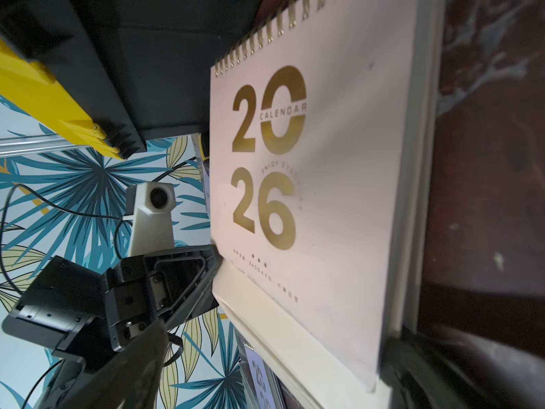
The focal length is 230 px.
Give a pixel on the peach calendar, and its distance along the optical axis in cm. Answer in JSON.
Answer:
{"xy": [341, 177], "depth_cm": 9.2}

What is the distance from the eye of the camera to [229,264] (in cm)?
18.4

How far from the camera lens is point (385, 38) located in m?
0.072

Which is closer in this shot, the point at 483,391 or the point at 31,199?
the point at 483,391

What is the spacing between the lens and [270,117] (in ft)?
0.406

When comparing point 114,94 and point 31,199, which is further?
point 31,199

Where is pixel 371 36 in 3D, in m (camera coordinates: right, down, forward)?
(0.033, -0.052, 0.075)

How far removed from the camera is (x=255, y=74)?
0.431ft

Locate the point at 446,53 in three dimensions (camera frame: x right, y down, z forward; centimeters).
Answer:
(5.1, -4.1, 6.6)

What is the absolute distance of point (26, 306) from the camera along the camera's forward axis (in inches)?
8.26

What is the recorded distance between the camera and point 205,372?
0.716 m

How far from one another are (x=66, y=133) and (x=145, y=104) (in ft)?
0.306

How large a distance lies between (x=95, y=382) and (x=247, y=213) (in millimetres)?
104

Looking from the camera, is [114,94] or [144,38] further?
[114,94]

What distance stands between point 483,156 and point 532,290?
35 mm

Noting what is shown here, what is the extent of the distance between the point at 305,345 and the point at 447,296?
0.241 feet

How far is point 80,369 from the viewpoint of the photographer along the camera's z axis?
24.6 centimetres

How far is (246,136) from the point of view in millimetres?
147
